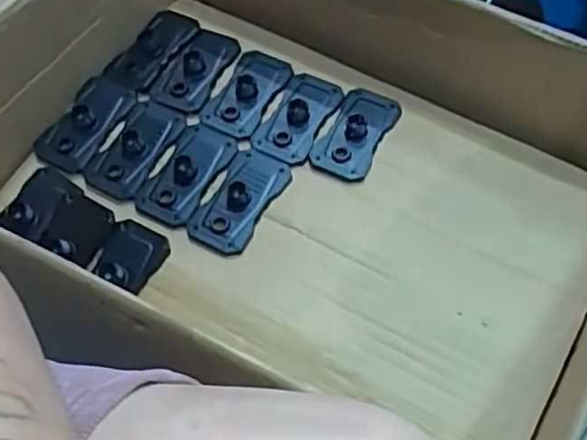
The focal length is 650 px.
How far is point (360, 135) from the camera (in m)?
0.647
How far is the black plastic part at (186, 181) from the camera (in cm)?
63.2
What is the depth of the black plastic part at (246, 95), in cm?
67.6
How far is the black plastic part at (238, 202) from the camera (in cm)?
61.6
